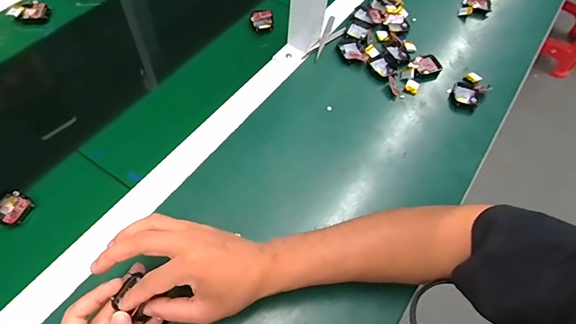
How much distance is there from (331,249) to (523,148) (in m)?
1.29

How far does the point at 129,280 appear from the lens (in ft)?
1.12

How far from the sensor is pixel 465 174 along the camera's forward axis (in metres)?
0.50

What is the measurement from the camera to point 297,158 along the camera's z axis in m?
0.49

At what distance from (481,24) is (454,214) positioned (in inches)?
16.66

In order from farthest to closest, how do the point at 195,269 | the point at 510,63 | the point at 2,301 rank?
the point at 510,63 → the point at 2,301 → the point at 195,269

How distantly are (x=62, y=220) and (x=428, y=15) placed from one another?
63.6 cm

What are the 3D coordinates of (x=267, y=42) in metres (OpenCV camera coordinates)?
(-0.033, -0.198, 0.627)

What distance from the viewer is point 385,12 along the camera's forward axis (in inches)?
24.68

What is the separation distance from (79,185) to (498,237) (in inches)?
18.02

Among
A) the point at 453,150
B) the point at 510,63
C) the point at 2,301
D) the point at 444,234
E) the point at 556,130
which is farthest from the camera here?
the point at 556,130

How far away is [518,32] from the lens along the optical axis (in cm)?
66.1

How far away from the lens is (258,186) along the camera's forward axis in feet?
1.51

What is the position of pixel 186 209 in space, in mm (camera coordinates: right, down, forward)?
(-122, 57, 455)

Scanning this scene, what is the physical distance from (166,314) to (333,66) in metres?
0.41

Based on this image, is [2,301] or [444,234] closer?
[444,234]

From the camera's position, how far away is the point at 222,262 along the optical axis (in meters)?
0.33

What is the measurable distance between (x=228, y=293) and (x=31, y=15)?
55.0 centimetres

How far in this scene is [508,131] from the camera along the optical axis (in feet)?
4.57

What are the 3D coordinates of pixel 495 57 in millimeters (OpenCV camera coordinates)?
(326, -164, 596)

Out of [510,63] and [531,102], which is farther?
[531,102]

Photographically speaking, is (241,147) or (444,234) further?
(241,147)

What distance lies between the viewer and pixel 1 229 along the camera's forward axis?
42.1cm
